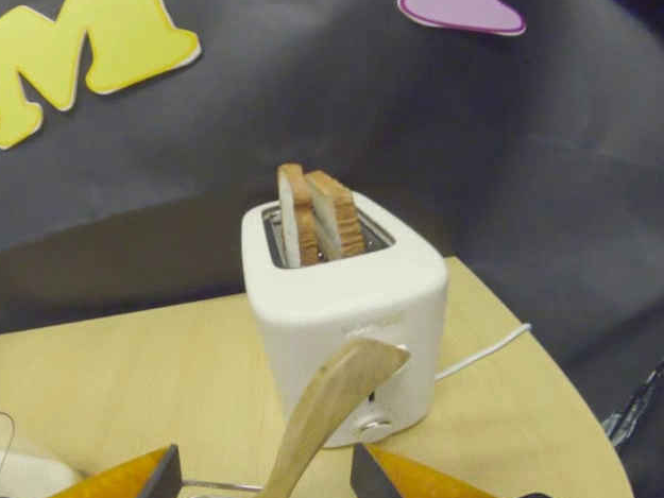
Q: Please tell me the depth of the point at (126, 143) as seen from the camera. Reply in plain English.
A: About 33.8 cm from the camera.
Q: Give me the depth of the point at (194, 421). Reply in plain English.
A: Roughly 26.8 cm from the viewpoint.
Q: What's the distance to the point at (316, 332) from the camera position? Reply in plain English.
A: The depth is 17.8 cm.
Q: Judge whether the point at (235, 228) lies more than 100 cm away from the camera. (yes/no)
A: no
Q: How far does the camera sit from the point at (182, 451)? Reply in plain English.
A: 23.2 cm or so.
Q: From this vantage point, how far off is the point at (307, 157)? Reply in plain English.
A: Somewhere near 35.9 cm.
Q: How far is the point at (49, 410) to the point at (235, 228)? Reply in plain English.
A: Looks like 35.2 cm.
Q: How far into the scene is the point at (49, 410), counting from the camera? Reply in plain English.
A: It's roughly 27.2 cm from the lens.
